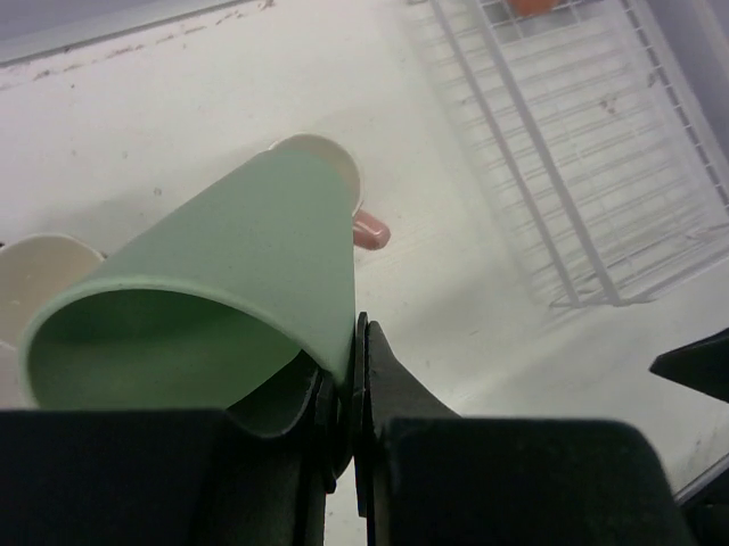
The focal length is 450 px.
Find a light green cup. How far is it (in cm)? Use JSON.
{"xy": [239, 283], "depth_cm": 9.6}
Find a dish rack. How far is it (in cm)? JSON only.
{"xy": [575, 113], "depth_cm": 54.5}
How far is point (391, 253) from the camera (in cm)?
46.8
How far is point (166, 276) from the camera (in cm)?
9.1
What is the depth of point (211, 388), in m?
0.15
